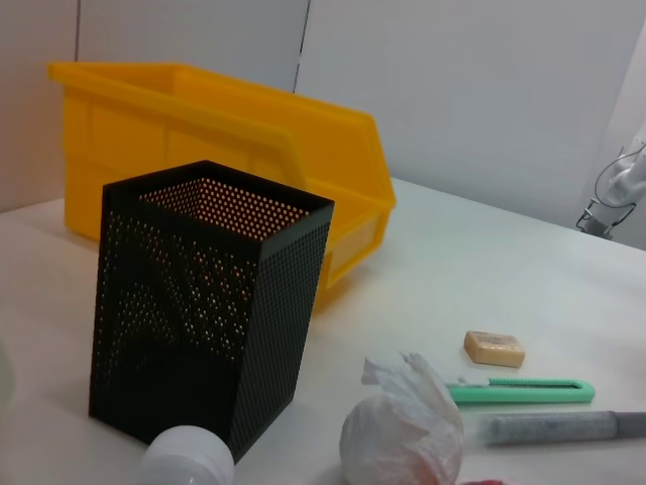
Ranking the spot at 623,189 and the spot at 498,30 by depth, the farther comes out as the spot at 623,189.
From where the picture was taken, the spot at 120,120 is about 40.3 cm away.
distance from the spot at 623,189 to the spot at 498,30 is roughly 119.8 cm
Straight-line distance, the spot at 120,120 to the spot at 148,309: 19.8 cm.
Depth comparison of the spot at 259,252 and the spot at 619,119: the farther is the spot at 619,119.
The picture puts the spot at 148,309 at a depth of 24.9 cm.
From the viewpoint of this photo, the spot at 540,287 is 54.0 cm away.
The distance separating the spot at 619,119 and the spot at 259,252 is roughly 238.5 cm.
